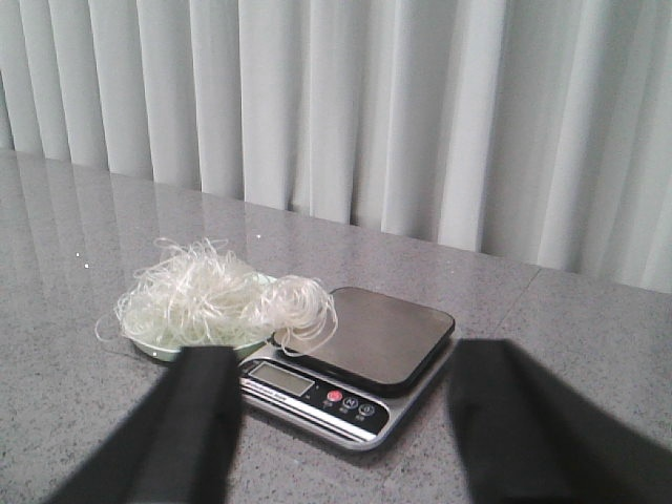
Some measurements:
Camera-to-scale at pixel (x=347, y=363) range? (Unit: metres)
0.434 m.

Work out how far point (x=603, y=29) is from the camera's viewpoint. (Unit: metres)
0.628 m.

Next, the distance between point (x=603, y=29) and the scale at pixel (x=347, y=363). (Unit: metres)
0.513 m.

How far away from the viewer does point (x=45, y=151) sit? (Unit: metres)
1.258 m.

For this image, is the camera closer to point (x=156, y=315) or not, when compared with point (x=188, y=108)? Return a boolean.
True

I'd like the distance from the camera to point (x=123, y=152). (Unit: metres)
1.139 m.

what depth is point (x=639, y=20) at
(Unit: metres)
0.621 m.

how far is point (x=188, y=108) from point (x=156, y=315) in real life
(Unit: metres)
0.680 m.

